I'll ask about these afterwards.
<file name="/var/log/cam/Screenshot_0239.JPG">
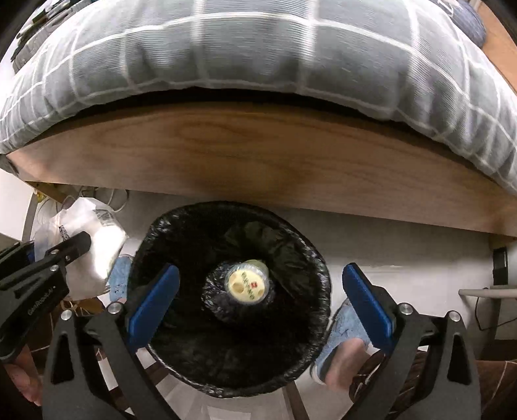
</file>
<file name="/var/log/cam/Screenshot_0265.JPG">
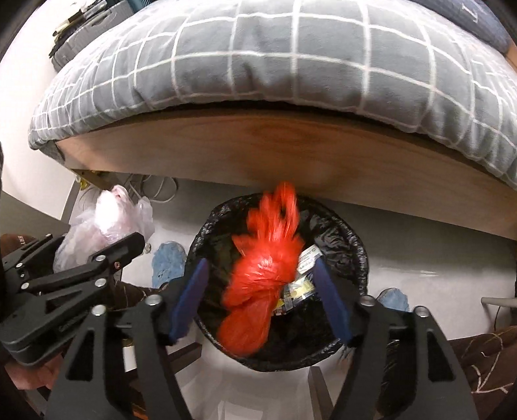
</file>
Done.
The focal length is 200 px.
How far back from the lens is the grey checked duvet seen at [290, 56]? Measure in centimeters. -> The camera is separated from the grey checked duvet seen at [290, 56] by 10.3 cm.
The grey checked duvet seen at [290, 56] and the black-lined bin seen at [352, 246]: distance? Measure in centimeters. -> The grey checked duvet seen at [290, 56] and the black-lined bin seen at [352, 246] sit about 26.3 cm from each other.
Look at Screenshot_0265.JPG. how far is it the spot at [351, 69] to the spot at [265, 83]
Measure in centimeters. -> Measured point to point, the spot at [351, 69] and the spot at [265, 83] are 6.1 cm apart.
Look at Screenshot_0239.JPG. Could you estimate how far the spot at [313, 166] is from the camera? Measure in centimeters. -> The spot at [313, 166] is at a depth of 17.5 cm.
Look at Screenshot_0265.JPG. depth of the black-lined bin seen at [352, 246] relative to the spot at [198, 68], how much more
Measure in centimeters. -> Seen from the camera, the black-lined bin seen at [352, 246] lies further off than the spot at [198, 68] by about 15.6 cm.
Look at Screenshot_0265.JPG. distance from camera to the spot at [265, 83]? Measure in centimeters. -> Seen from the camera, the spot at [265, 83] lies at a depth of 12.4 cm.
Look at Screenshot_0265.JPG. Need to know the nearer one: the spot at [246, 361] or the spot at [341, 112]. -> Between the spot at [246, 361] and the spot at [341, 112], the one that comes first in depth is the spot at [341, 112].
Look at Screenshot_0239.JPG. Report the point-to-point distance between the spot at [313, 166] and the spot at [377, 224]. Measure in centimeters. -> The spot at [313, 166] and the spot at [377, 224] sit about 46.8 cm from each other.
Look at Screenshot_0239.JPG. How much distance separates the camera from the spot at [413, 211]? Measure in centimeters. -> The distance between the lens and the spot at [413, 211] is 22.6 cm.
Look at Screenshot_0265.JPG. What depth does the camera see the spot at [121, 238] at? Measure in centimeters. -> The distance from the camera to the spot at [121, 238] comes out to 12.5 cm.
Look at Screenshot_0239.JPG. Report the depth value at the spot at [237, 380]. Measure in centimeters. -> The distance from the camera to the spot at [237, 380] is 21.1 cm.
